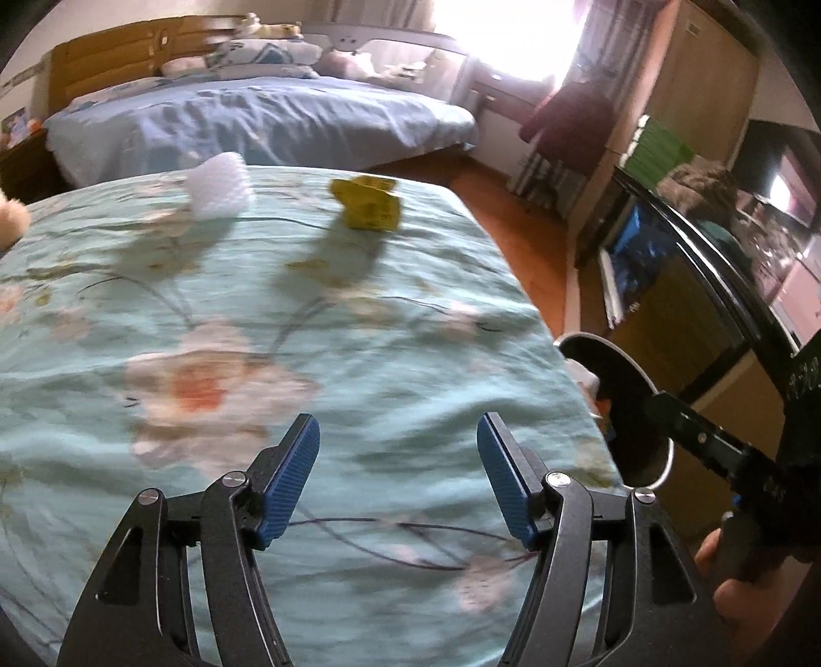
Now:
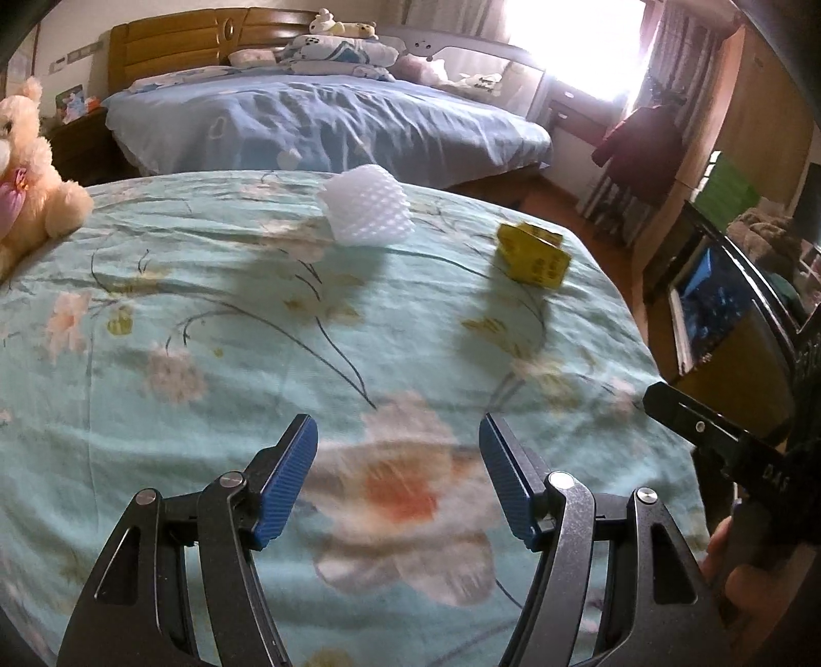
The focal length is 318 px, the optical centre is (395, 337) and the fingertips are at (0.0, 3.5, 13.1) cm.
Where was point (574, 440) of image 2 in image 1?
[385, 354]
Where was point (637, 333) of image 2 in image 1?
[502, 268]
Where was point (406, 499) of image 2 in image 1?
[200, 394]
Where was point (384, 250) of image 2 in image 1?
[235, 219]
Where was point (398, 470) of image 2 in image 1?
[198, 371]
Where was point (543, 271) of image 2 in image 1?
[376, 214]
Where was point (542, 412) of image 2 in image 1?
[348, 329]
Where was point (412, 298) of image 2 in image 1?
[245, 251]
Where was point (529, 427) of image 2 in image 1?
[331, 341]
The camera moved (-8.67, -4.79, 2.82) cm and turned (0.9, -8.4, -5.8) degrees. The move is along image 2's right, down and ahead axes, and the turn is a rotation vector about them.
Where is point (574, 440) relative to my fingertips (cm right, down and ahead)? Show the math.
Same point in image 1: (385, 354)
Lens distortion: too large to triangulate
Depth by eye ≈ 16.0 cm
Right of the camera ≈ 10.7 cm
Down from the camera ≈ 6.2 cm
Offset = (right, down, depth) - fingertips = (10.7, 6.2, 16.0) - (0.0, 3.5, 13.1) = (10.7, 2.7, 2.9) cm
Would the fingertips close on that exact spot? no
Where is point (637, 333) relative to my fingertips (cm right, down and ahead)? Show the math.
Same point in image 1: (502, 268)
Lens distortion: too large to triangulate
Depth by eye ≈ 24.7 cm
Right of the camera ≈ 23.9 cm
Down from the camera ≈ -0.4 cm
Offset = (right, down, depth) - fingertips = (23.9, -0.4, 24.7) - (0.0, 3.5, 13.1) = (23.9, -3.9, 11.6) cm
Would the fingertips close on that exact spot? no
